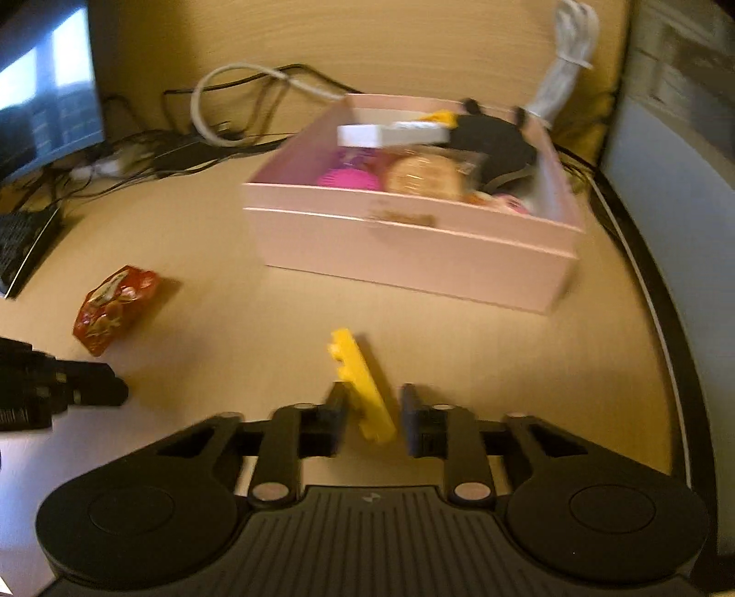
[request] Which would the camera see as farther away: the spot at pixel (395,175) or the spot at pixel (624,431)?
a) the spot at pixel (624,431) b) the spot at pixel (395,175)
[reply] b
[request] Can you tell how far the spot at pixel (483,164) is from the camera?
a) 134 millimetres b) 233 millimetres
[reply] b
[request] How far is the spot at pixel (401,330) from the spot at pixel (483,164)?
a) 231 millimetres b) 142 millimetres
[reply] b
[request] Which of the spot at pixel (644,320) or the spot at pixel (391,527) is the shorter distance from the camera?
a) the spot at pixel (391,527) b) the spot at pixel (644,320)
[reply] a
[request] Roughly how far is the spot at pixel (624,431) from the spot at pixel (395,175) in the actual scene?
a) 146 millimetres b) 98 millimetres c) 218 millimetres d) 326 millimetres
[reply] c
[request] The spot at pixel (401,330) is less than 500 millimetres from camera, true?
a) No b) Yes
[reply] b
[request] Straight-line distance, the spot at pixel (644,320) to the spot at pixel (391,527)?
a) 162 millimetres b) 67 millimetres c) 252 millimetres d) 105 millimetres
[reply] c
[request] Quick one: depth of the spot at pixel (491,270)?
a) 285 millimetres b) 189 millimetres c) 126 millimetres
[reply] b
